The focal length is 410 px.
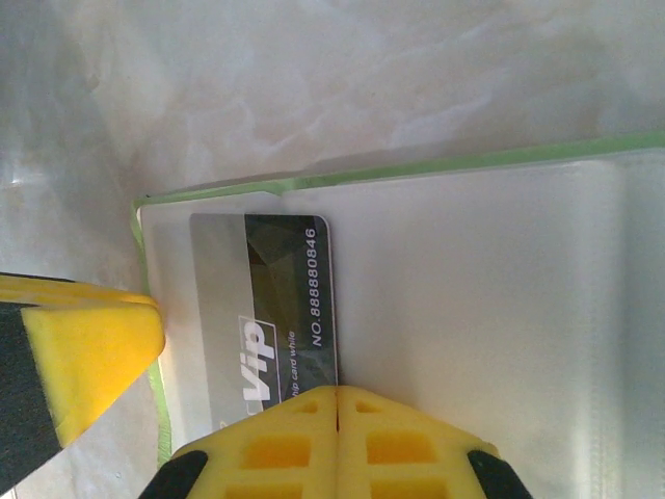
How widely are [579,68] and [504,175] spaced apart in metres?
0.020

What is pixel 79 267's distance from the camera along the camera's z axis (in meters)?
0.182

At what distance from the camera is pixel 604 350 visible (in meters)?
0.068

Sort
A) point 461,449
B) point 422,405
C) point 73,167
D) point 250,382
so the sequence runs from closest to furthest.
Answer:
point 461,449, point 422,405, point 250,382, point 73,167

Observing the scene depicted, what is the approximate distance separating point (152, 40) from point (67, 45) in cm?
5.6

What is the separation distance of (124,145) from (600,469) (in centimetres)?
16.1

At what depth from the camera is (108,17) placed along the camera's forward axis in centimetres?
13.7

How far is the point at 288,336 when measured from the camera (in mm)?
101

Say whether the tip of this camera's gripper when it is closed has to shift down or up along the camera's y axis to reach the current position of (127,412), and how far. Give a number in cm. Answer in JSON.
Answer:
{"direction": "down", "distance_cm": 3.5}

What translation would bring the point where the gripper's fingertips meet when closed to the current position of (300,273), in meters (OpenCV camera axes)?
(-0.008, -0.031, 0.003)

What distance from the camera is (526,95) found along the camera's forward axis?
0.233 ft

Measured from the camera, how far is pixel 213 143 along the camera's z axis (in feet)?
0.388

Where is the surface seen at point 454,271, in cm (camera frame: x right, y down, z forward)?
(2.3, 0.3, 7.6)

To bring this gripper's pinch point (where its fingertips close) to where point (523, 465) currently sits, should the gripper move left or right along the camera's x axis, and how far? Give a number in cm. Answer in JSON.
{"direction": "right", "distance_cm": 3.5}

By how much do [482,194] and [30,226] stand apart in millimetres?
225

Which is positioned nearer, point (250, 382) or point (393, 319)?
point (393, 319)

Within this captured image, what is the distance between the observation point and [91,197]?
165 millimetres

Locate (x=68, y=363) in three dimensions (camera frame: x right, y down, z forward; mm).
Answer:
(-66, 27, 101)

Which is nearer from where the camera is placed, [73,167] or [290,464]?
[290,464]

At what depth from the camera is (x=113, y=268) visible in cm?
16.5

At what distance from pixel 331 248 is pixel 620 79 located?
0.194 ft

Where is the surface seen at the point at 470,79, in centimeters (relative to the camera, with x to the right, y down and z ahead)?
(2.6, -3.3, 7.6)

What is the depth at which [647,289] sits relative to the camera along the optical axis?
0.215ft

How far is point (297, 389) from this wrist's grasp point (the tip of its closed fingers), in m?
0.013

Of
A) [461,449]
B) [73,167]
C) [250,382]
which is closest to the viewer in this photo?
[461,449]

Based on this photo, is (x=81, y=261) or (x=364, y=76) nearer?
(x=364, y=76)
